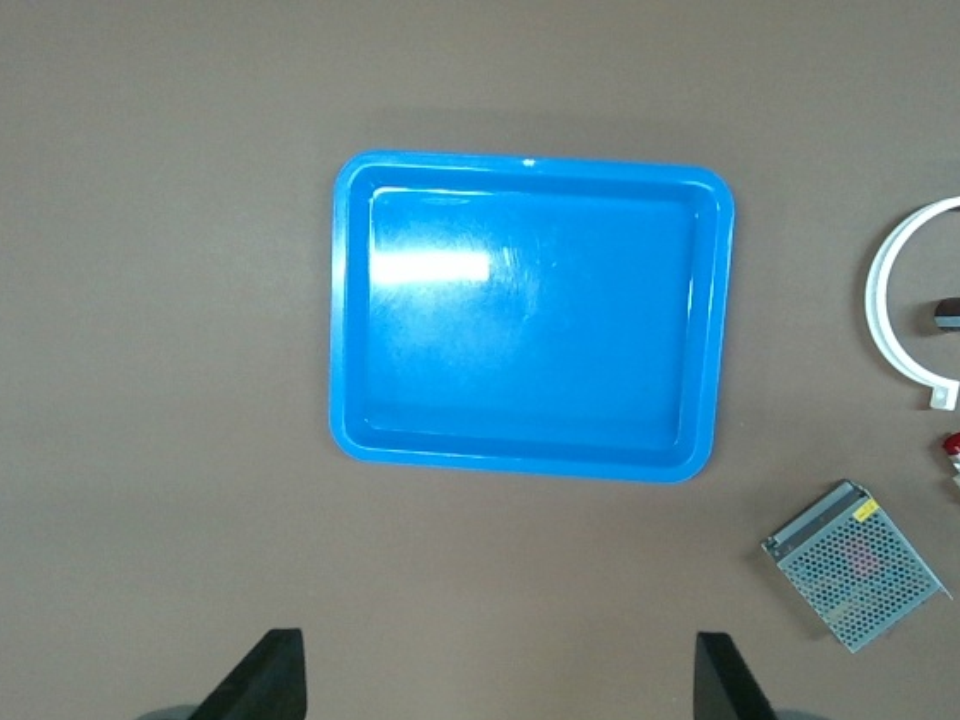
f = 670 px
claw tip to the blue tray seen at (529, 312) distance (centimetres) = 45
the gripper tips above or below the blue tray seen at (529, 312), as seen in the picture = below
